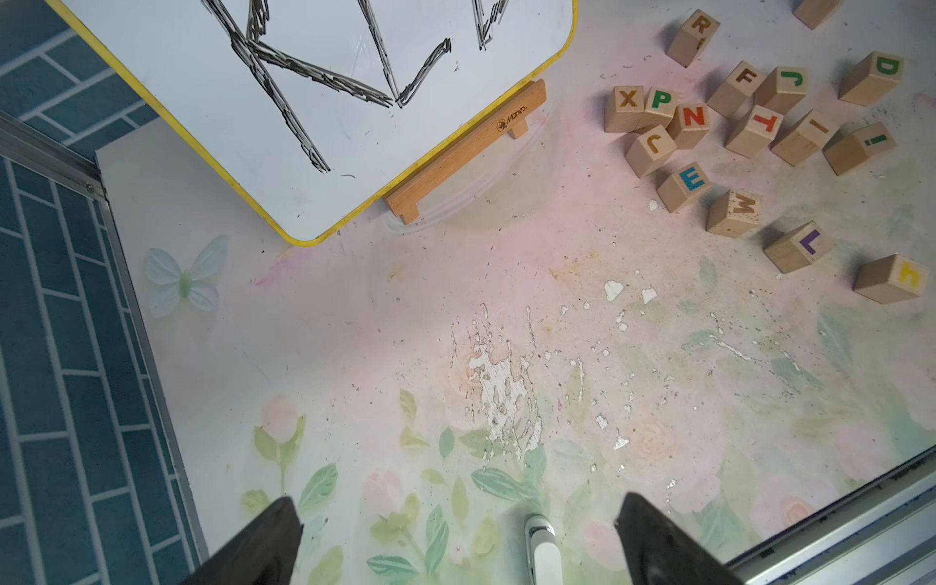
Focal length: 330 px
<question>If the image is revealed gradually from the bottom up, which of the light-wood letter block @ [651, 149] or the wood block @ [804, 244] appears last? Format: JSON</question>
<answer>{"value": "the light-wood letter block"}</answer>
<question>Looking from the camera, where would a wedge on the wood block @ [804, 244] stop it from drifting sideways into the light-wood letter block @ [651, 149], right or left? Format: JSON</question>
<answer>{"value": "left"}</answer>
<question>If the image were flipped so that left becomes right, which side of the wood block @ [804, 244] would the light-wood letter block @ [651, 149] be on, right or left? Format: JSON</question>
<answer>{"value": "right"}</answer>
